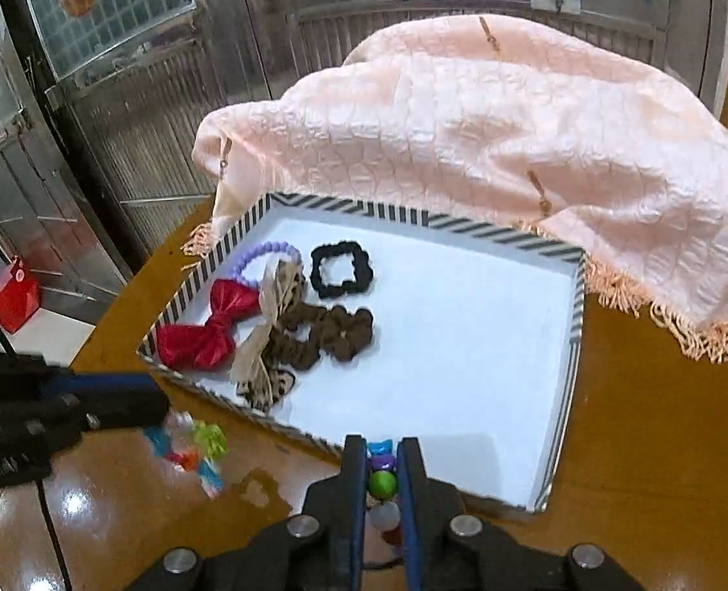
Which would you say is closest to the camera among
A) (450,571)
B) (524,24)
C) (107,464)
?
(450,571)

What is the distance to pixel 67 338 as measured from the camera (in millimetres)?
1632

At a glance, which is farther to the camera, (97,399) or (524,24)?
(524,24)

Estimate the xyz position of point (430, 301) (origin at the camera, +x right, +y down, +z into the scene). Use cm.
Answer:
(5.6, 0.5, 33.1)

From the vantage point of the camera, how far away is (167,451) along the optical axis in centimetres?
16.2

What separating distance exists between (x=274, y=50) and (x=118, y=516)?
0.77m

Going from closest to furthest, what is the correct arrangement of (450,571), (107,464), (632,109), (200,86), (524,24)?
1. (450,571)
2. (107,464)
3. (632,109)
4. (524,24)
5. (200,86)

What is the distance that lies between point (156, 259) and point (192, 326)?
7.58 inches

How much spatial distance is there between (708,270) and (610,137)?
0.15m

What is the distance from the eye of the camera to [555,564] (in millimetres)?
61

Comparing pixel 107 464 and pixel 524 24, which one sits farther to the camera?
pixel 524 24

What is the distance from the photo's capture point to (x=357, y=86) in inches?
16.00

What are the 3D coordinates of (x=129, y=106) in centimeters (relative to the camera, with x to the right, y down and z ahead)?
(-62.4, -52.7, 84.7)

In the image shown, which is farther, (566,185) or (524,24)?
(524,24)

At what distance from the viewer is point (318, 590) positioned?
2.37 inches

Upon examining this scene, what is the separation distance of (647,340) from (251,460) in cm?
33.7

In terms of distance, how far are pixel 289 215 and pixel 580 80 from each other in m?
0.38

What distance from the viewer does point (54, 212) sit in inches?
48.28

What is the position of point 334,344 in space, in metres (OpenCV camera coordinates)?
(-0.022, 0.036, 0.292)

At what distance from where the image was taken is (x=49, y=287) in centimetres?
196.9

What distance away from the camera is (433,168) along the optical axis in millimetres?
381

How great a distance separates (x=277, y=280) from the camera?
0.33 m

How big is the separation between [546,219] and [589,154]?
88mm
